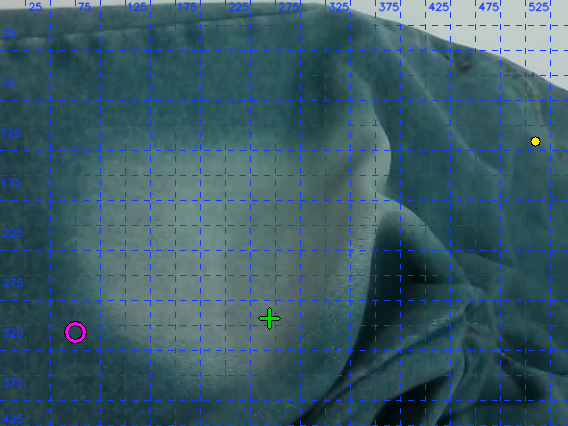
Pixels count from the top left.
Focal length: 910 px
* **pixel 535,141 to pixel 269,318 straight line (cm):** 19.8
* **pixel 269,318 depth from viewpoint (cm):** 30.5
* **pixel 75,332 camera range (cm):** 25.7
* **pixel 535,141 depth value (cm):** 44.3
